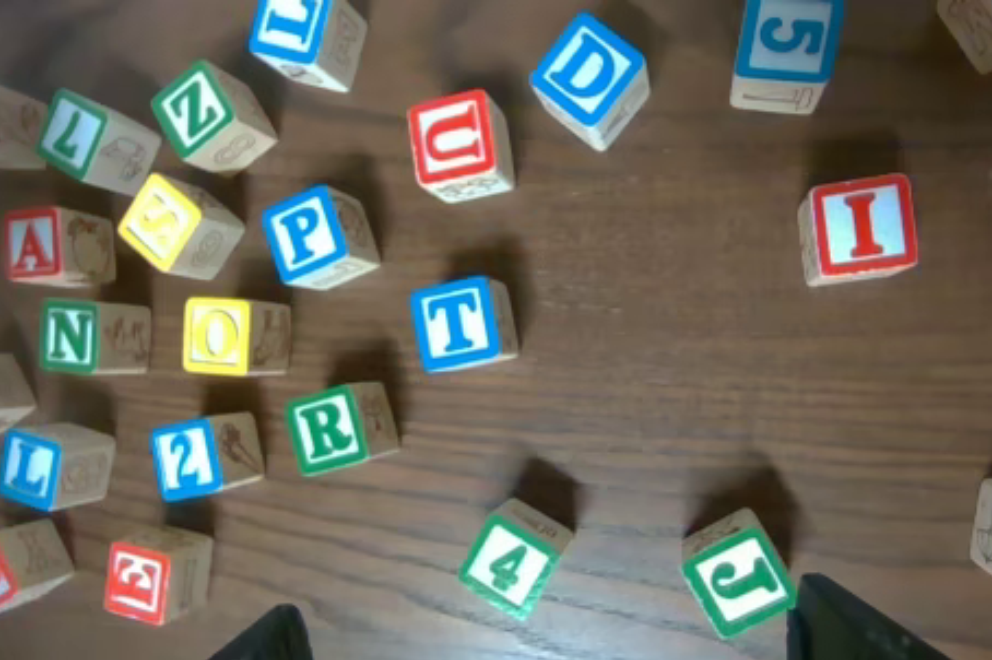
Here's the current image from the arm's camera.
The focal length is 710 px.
Which side of the frame, left or right, would you cut away to lose the yellow cube at (x=234, y=328) while keeping the red-lettered cube at (x=855, y=215)? -> left
One statement says the yellow cube at (x=234, y=328) is right of the image centre; another says it is left. Which should be accepted, the second or the first? -> the second
If the red-lettered cube at (x=855, y=215) were moved farther out on its current side of the gripper, which way would it go in the image, right or left? -> right
If you read the image row by row starting at the bottom edge, which of the yellow cube at (x=234, y=328) or the red-lettered cube at (x=855, y=215) comes up first? -> the yellow cube
